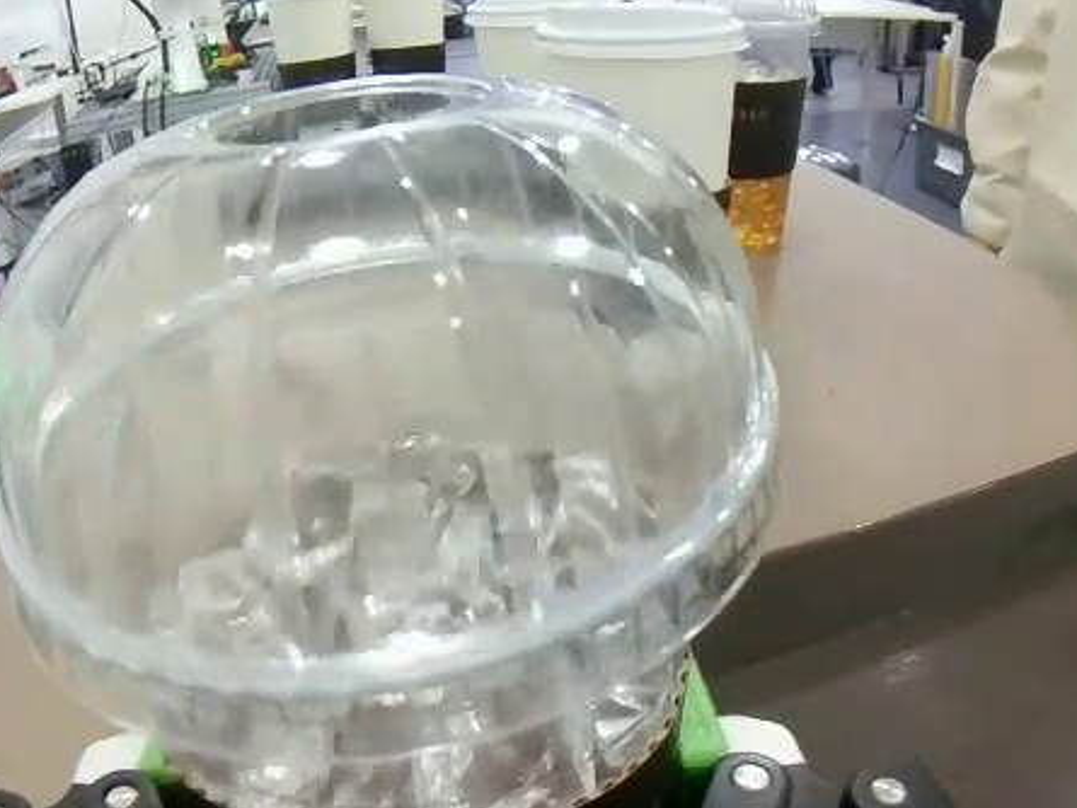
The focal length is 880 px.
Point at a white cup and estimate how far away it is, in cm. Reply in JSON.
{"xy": [659, 61], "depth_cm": 31.3}
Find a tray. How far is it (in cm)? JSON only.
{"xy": [1073, 635], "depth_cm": 23.6}
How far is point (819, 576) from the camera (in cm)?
25.0
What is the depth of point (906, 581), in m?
0.256
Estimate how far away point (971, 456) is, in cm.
33.1
